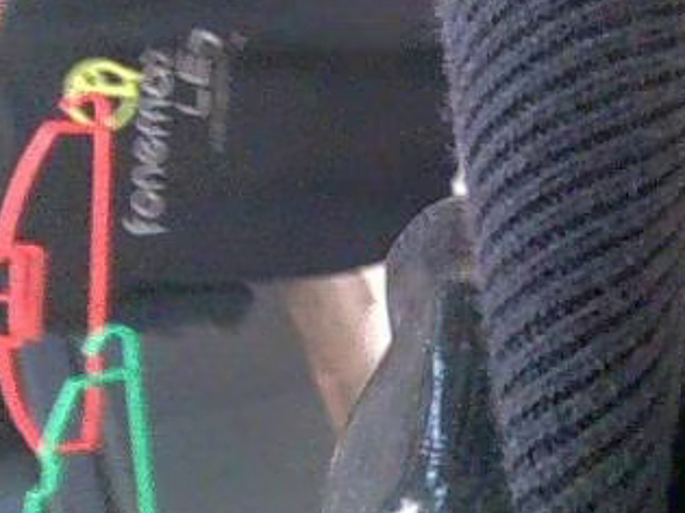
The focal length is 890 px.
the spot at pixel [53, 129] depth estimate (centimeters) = 84.0
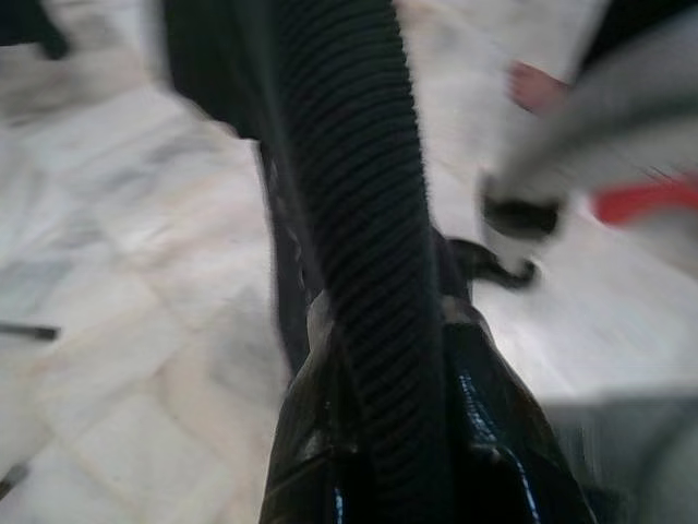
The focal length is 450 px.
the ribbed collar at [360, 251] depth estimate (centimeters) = 5.7
